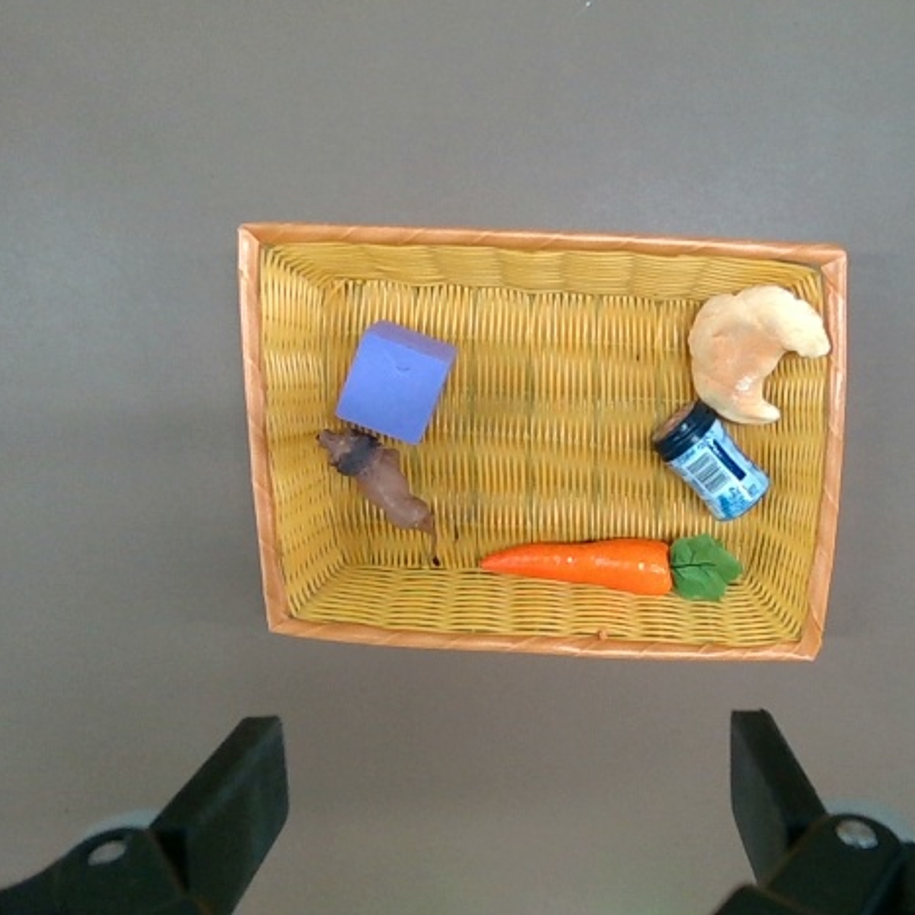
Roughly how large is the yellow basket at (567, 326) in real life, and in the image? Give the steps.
True size ≈ 39.4 cm
Opposite edges: (250, 433), (841, 454)
Size in pixels = sqrt((841 - 250)^2 + (454 - 433)^2) = 591 px
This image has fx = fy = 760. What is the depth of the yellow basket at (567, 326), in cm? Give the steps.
Distance from the camera = focal length * true size / size in pixels = 760 * 39.4 / 591 = 50.7 cm
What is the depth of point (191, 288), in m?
0.554
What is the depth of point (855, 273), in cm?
54.2
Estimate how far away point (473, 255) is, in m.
0.494
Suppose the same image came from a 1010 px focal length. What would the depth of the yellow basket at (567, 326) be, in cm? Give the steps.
Distance from the camera = focal length * true size / size in pixels = 1010 * 39.4 / 591 = 67.3 cm
